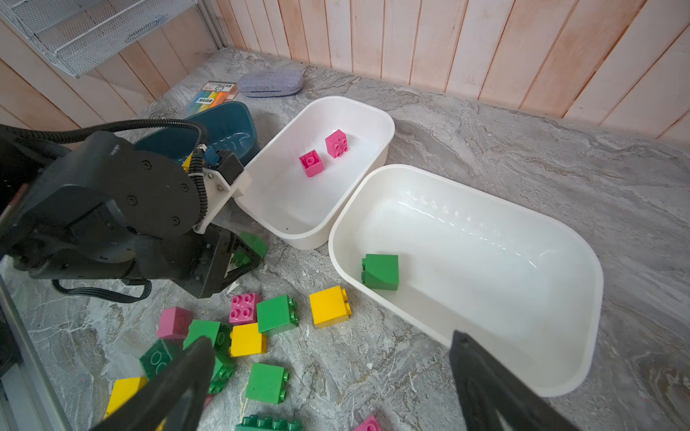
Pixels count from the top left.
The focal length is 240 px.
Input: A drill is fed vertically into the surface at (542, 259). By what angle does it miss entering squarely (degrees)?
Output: 85°
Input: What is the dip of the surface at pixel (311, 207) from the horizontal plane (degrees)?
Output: 2°
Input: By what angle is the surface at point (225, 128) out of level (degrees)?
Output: 78°
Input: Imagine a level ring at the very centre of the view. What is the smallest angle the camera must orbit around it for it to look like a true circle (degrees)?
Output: 32°
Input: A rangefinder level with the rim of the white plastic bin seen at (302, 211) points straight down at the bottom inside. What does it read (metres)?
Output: 0.062m
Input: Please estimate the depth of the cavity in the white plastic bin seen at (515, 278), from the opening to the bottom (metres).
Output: 0.063m
